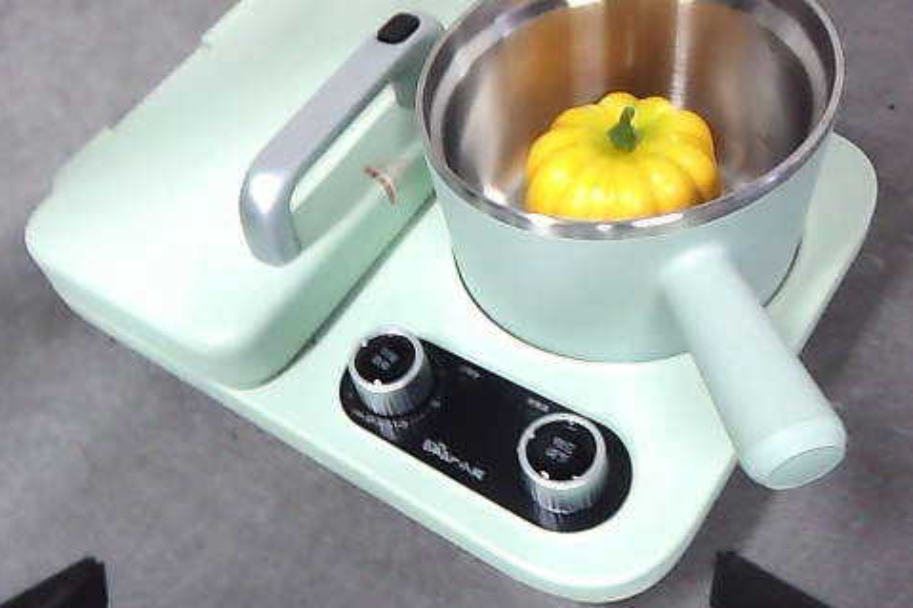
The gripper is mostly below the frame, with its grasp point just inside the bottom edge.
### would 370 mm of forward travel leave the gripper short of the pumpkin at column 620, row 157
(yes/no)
No.

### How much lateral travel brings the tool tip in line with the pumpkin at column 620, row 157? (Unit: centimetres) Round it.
9 to the right

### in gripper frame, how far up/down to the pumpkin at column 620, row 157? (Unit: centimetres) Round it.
3 up

